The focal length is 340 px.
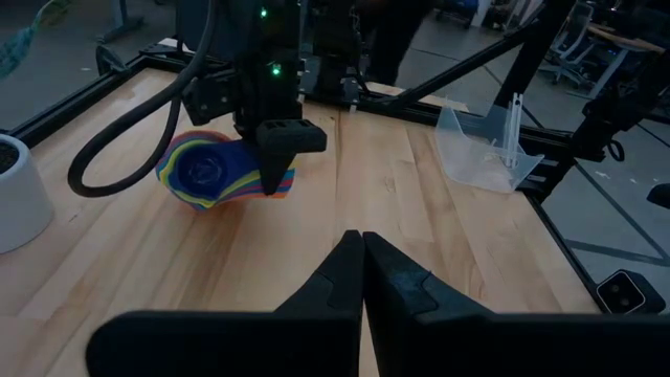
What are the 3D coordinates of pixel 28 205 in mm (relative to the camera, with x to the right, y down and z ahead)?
(-286, 13, 311)

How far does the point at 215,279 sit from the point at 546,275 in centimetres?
41.0

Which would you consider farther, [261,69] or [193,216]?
[193,216]

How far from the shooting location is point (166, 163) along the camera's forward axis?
0.335 metres

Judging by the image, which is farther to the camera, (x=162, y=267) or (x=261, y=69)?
(x=162, y=267)

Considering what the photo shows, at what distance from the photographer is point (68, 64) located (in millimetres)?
2406

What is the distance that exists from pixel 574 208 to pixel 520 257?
228.7cm

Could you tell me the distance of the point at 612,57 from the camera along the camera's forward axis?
3.945 m

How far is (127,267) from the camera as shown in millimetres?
323

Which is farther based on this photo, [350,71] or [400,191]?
[350,71]

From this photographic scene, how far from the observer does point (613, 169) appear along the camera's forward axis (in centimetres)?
293.8

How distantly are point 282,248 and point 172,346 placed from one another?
35.4 cm

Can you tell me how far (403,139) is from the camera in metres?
0.648

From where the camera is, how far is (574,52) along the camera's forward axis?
4.241 meters

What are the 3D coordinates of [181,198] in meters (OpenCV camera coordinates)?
(-0.164, 0.007, 0.356)

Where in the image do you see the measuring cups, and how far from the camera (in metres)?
[225, 176], 0.351 metres

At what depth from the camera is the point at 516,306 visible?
1.284 feet

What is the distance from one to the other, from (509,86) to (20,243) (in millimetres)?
784
